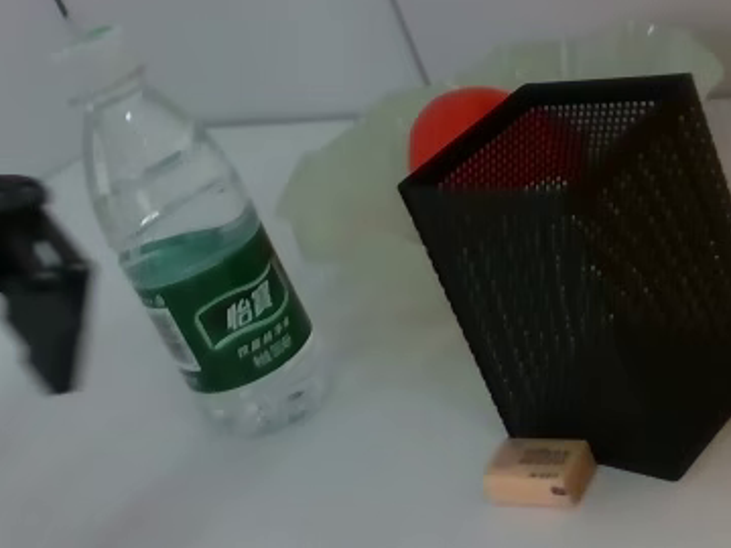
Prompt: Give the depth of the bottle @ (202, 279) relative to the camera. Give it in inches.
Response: 19.1 in

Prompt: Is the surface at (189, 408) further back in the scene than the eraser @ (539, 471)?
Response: yes

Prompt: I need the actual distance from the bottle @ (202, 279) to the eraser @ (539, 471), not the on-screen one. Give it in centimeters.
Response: 15.9 cm

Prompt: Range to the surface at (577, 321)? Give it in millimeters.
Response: 381 mm

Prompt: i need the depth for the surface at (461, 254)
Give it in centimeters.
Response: 39.8 cm

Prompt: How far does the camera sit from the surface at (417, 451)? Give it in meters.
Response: 0.467 m

